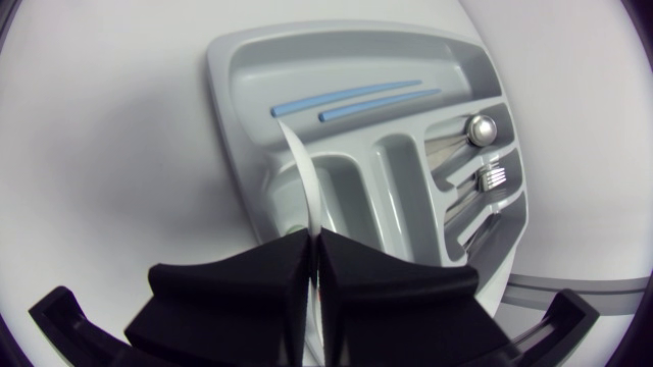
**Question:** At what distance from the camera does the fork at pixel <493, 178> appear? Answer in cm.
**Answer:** about 26.3 cm

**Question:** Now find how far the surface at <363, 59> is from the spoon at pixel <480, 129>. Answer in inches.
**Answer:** about 7.6 in

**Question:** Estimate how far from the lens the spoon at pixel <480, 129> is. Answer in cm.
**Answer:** about 25.5 cm

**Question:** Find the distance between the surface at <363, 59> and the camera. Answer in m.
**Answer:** about 0.196 m

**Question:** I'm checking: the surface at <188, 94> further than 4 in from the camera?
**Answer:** yep

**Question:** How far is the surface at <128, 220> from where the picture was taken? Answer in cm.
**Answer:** about 11.2 cm

